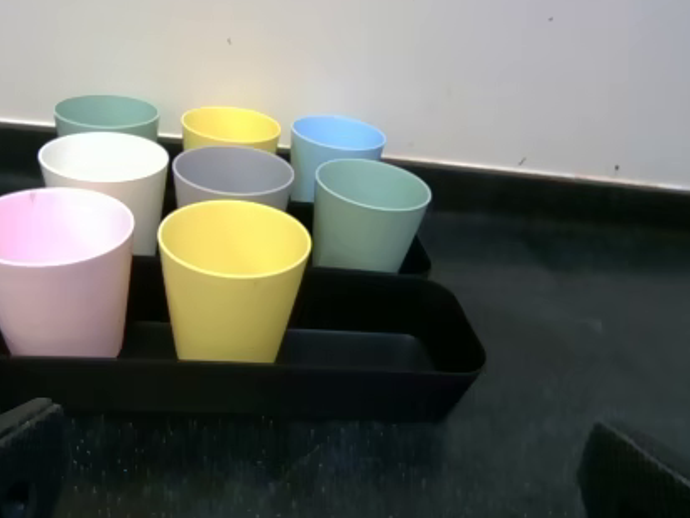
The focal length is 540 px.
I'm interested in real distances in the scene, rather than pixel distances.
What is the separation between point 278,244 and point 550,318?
234mm

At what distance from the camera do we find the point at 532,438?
1.037 feet

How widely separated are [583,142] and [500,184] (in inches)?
3.42

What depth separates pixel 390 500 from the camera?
261mm

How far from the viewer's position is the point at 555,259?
0.512 metres

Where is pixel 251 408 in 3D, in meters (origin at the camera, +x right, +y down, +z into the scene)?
(-0.050, 0.080, 0.283)

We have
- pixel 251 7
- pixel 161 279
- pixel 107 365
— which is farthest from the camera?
pixel 251 7

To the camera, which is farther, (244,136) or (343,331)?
(244,136)

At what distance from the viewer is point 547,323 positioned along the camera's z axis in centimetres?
41.8

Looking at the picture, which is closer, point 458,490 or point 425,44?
point 458,490

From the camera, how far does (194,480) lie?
248 millimetres

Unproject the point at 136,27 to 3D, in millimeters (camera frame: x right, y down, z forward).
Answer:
(-170, -188, 431)

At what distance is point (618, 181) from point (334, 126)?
11.89 inches

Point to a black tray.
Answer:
(443,368)

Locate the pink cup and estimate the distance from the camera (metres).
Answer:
(50, 268), 0.226 metres

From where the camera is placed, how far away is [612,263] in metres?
0.531

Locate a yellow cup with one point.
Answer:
[233, 276]

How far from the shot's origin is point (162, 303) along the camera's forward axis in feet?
1.084

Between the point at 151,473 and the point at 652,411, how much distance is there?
30.2cm

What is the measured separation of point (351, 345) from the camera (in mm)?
353
